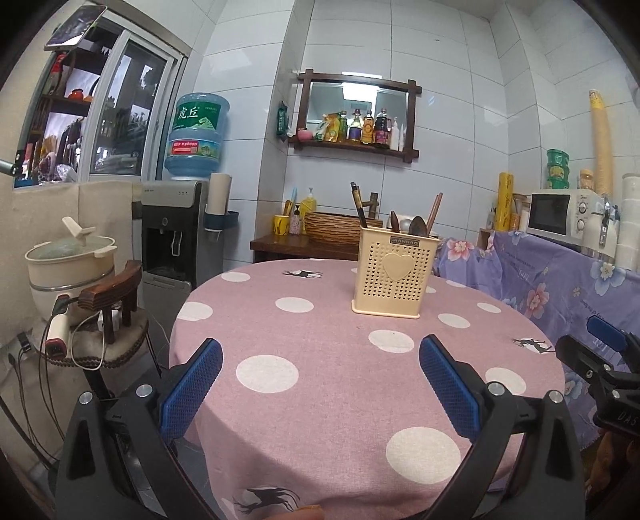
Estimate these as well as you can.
Question: Judging from the image, how far is the point at (267,155) from the point at (393,419) in millimetres?
Answer: 1184 mm

Question: Could you tell me how far apart the point at (346,146) and the point at (349,75) really are in millimetres?
Answer: 519 mm

Question: Ranking the point at (267,155) and the point at (393,419) by distance from the camera, which comes out farther?
Answer: the point at (267,155)

Question: The point at (353,445) closer than the point at (346,146)?
Answer: yes

Question: Report the depth value at the point at (349,75). I need it in millimetres.
Answer: 1172 mm

